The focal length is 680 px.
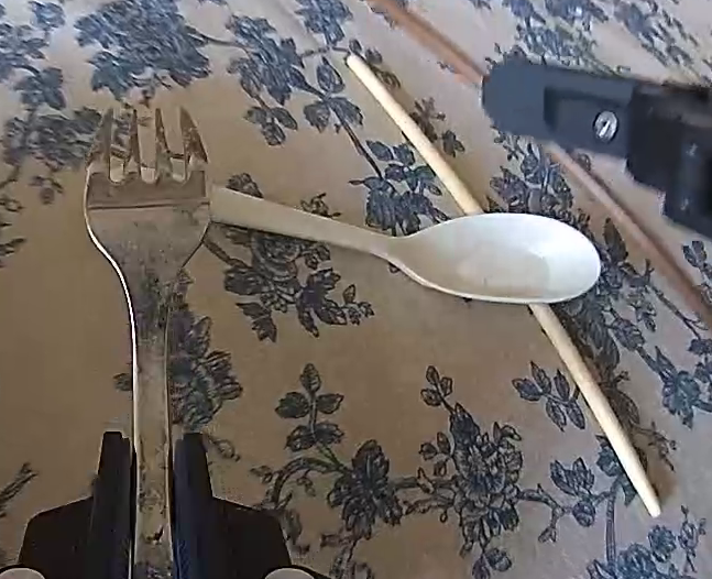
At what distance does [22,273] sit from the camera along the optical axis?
17.8cm

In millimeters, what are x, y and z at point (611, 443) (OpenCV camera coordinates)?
(83, 47, 200)

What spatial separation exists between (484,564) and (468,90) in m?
0.180

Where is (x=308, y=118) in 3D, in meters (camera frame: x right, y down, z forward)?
(-0.015, -0.061, 0.237)

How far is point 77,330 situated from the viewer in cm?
17.4

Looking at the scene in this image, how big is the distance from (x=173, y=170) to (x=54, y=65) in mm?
111

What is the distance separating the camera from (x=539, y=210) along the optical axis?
0.794 ft

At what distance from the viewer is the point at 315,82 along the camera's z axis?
0.248 metres

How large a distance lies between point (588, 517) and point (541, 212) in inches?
4.24

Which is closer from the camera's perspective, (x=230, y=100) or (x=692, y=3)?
(x=230, y=100)

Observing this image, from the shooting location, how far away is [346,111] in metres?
0.243

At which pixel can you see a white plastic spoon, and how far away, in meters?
(475, 260), 0.214 meters

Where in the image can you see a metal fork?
(148, 241)

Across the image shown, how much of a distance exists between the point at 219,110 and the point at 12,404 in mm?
125

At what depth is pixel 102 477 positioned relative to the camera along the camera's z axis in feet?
0.330

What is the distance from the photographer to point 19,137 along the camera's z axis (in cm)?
20.3

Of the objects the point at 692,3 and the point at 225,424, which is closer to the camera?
the point at 225,424

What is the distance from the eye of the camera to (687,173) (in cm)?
10.5

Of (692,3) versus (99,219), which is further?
(692,3)
